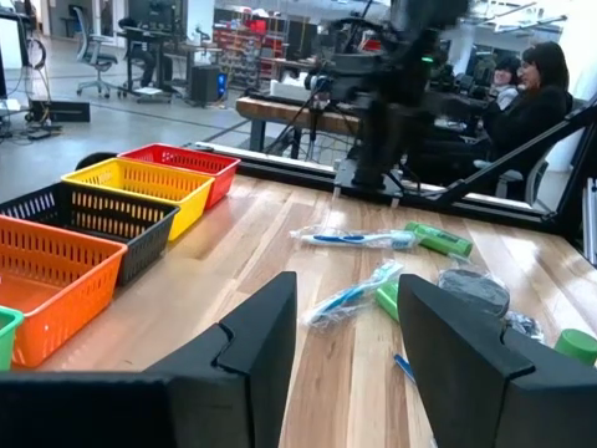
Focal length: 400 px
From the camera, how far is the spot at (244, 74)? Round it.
388cm
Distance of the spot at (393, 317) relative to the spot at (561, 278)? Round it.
32cm
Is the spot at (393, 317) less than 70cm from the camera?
yep
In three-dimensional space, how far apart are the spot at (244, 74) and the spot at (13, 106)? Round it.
214cm
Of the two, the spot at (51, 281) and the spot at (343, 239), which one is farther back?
the spot at (343, 239)
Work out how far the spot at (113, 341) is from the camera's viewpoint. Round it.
33cm
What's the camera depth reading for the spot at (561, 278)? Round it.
56cm
